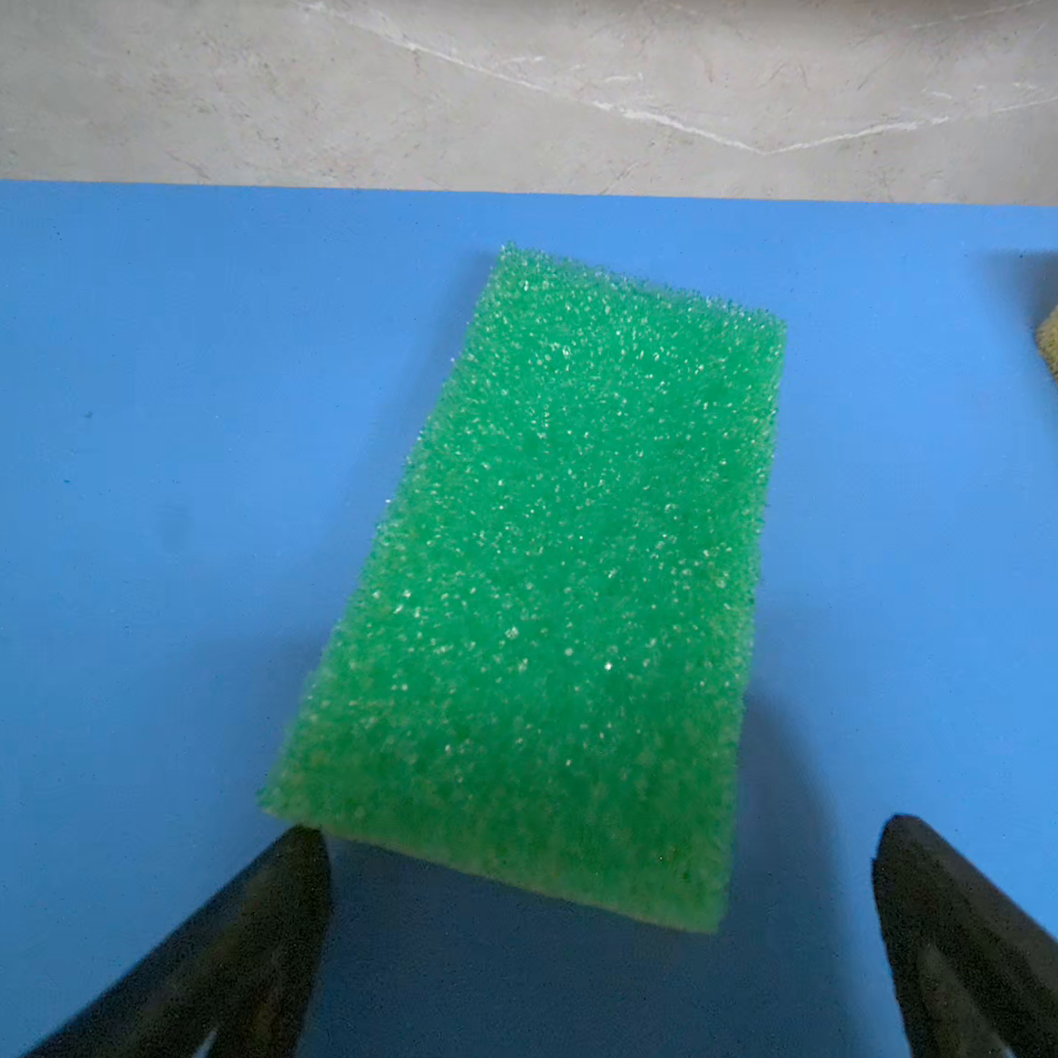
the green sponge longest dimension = 0.12 metres.
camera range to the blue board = 0.12 metres.
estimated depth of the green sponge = 0.11 metres.
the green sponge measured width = 0.07 metres.
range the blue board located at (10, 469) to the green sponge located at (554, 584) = 0.11 metres.
